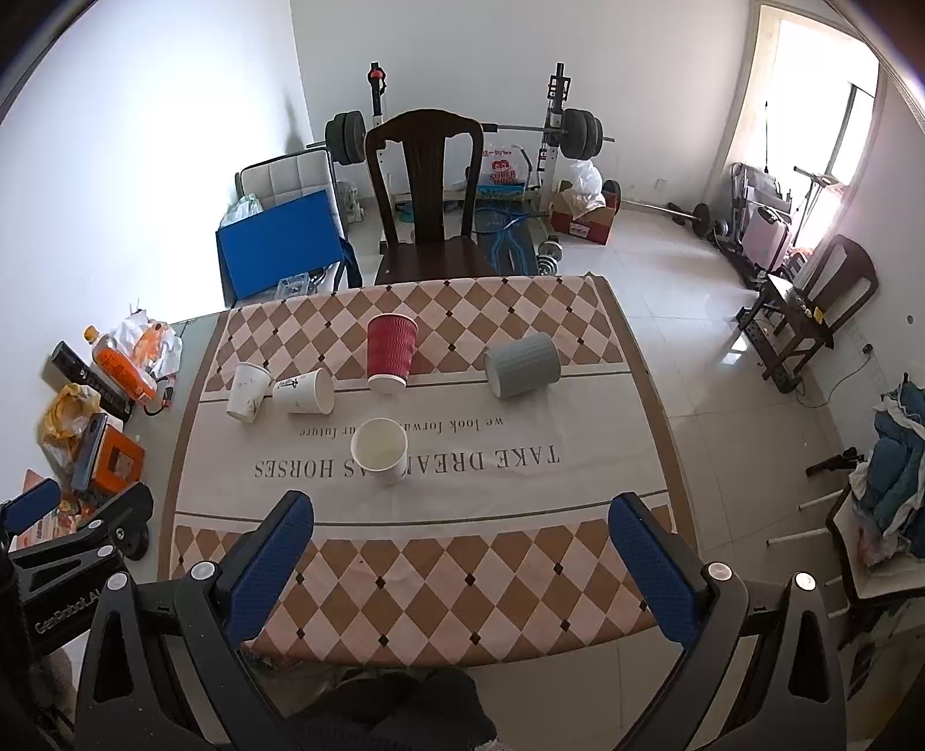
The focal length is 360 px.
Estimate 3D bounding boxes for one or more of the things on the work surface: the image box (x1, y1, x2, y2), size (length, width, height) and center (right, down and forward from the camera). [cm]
- white paper cup: [272, 368, 335, 415]; [10.1, 6.6, 7.1]; [-25.6, 3.9, 54.1] cm
- gray ribbed cup: [484, 333, 561, 399]; [10.5, 6.6, 8.4]; [9.3, -0.4, 56.2] cm
- white paper cup: [226, 362, 272, 423]; [9.3, 5.6, 6.6]; [-37.1, 3.4, 54.7] cm
- red paper cup: [367, 313, 418, 394]; [10.6, 7.7, 8.5]; [-11.3, -3.0, 57.9] cm

